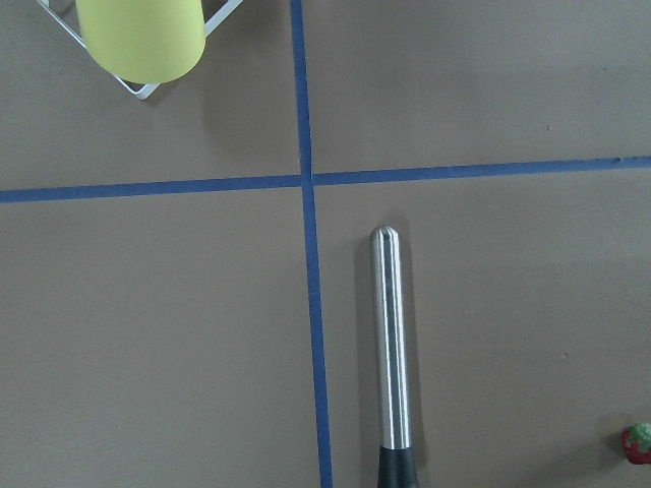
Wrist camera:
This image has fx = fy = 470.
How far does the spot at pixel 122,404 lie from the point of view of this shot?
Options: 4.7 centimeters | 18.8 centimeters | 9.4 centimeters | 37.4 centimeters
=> 37.4 centimeters
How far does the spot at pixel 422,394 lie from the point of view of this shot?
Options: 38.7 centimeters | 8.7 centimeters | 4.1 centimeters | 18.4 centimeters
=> 38.7 centimeters
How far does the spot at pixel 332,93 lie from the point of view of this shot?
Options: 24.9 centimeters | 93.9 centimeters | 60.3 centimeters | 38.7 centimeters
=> 38.7 centimeters
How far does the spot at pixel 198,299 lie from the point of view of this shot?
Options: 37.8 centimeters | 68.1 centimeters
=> 37.8 centimeters
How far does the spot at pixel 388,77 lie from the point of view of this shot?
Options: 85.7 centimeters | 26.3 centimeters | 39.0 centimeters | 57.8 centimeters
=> 39.0 centimeters
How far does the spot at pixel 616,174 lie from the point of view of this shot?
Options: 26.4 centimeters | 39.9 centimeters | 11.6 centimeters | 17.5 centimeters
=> 39.9 centimeters
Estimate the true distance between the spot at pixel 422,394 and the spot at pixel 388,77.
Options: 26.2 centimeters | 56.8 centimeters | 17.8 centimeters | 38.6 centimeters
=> 26.2 centimeters
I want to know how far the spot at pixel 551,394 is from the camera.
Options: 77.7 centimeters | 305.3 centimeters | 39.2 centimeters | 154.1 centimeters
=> 39.2 centimeters
